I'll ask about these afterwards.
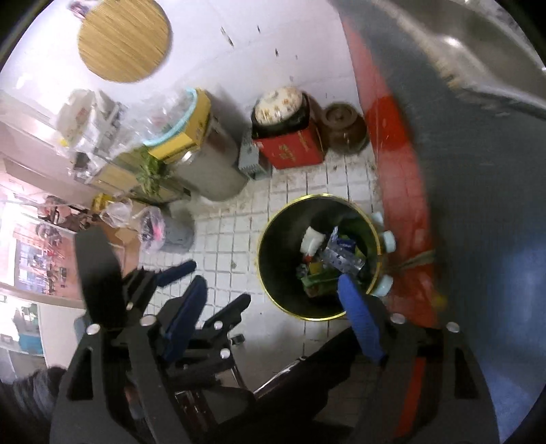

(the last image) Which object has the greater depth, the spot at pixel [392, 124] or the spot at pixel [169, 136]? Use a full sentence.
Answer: Measured from the camera, the farther of the spot at pixel [392, 124] and the spot at pixel [169, 136] is the spot at pixel [169, 136].
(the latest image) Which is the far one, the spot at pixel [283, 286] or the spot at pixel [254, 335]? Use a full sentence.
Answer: Out of the spot at pixel [283, 286] and the spot at pixel [254, 335], the one further from the camera is the spot at pixel [254, 335].
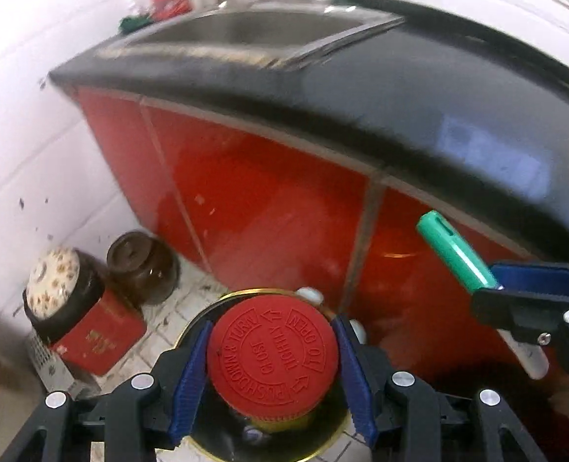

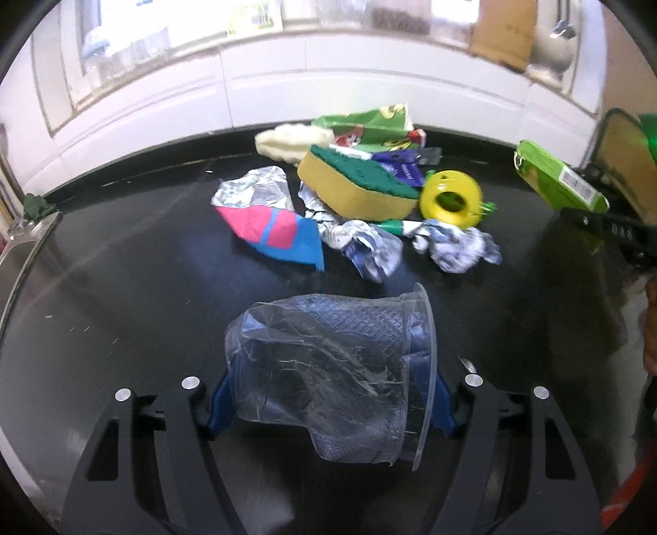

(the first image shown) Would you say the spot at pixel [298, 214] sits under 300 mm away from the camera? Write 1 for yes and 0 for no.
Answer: 0
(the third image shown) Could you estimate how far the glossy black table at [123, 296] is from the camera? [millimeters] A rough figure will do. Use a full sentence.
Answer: The camera sees the glossy black table at [123, 296] at a depth of 183 mm.
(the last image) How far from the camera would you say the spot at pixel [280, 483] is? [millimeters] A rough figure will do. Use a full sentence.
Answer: The depth of the spot at pixel [280, 483] is 106 mm.
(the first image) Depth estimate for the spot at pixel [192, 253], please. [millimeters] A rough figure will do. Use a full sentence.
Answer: The distance from the camera to the spot at pixel [192, 253] is 1090 mm.
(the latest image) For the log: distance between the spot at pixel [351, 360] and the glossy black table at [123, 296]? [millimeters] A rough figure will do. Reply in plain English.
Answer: Straight-line distance, the spot at pixel [351, 360] to the glossy black table at [123, 296]: 228 mm.
